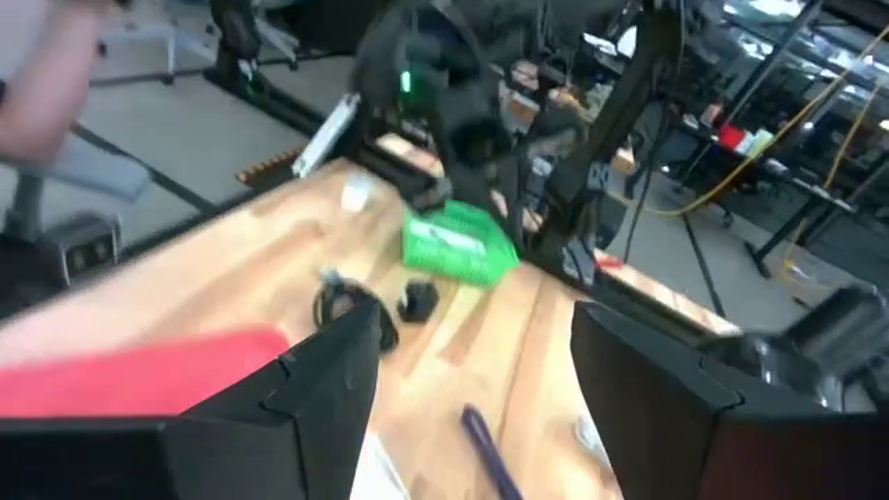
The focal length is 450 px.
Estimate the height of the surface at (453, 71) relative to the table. About 0.244 metres.
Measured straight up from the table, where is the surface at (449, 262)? About 0.028 metres.
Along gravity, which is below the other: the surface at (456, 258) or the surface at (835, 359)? The surface at (456, 258).
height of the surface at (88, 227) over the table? About 0.052 metres.
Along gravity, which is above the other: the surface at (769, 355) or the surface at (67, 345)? The surface at (769, 355).
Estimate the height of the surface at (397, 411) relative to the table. About 0.000 metres.
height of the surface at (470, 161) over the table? About 0.187 metres.
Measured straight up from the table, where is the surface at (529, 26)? About 0.305 metres.
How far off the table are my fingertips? About 0.273 metres.
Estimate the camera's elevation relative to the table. About 0.341 metres.
